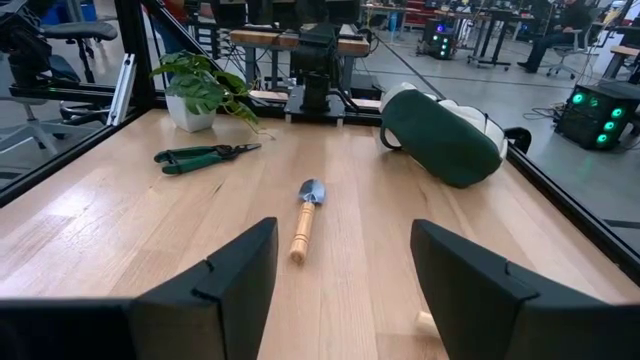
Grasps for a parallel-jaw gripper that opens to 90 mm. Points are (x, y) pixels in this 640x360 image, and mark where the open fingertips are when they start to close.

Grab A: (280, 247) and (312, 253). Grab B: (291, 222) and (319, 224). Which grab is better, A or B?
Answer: B

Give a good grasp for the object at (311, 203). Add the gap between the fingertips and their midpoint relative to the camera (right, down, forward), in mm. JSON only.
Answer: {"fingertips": [[290, 216], [321, 218]], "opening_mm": 38, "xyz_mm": [-16, 47, 391]}

